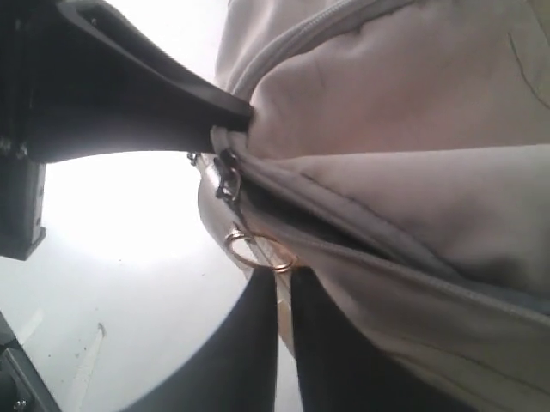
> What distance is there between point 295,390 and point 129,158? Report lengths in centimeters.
39.1 cm
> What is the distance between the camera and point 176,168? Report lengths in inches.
19.8 in
